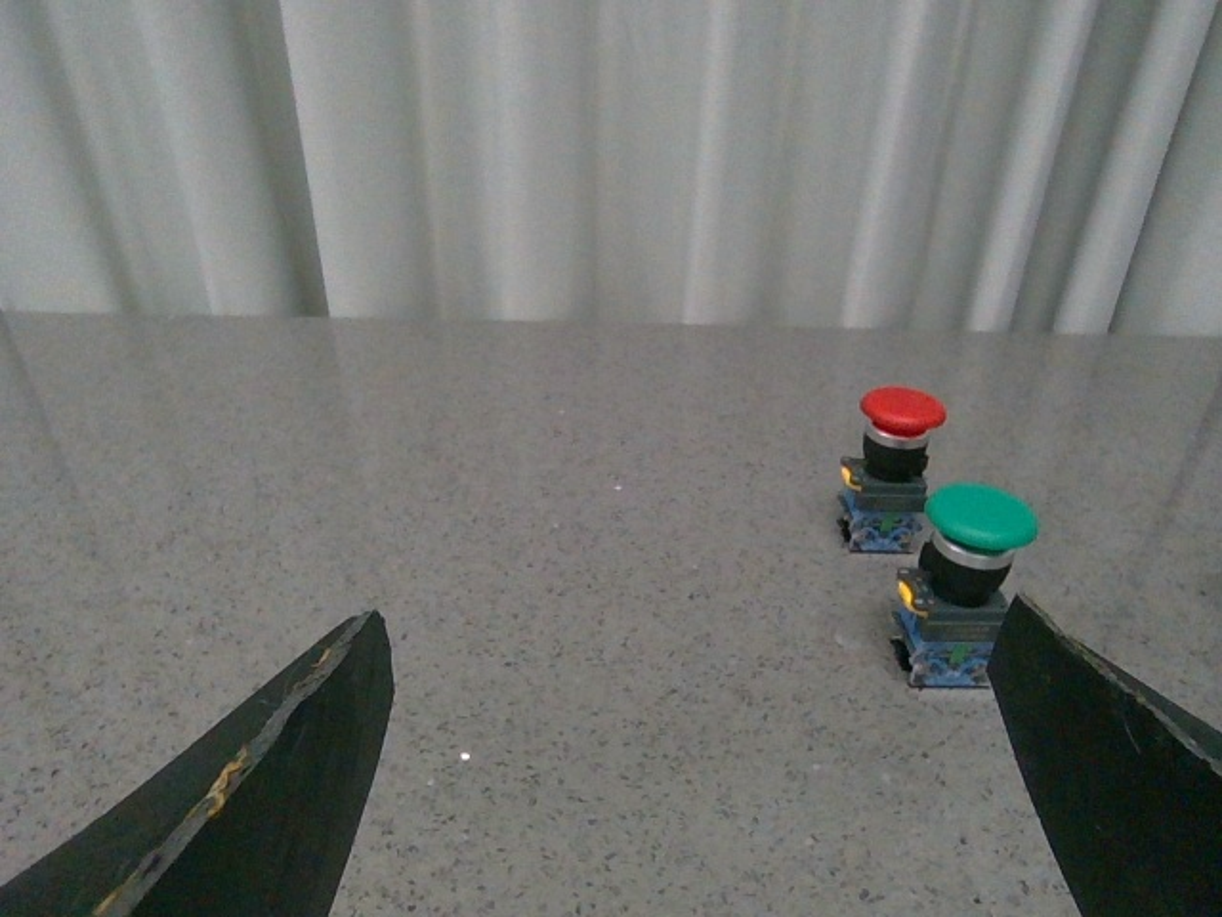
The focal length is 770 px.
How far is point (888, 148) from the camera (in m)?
0.600
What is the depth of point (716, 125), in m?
0.593
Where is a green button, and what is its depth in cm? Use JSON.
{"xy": [982, 516], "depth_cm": 26.5}
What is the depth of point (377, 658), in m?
0.093
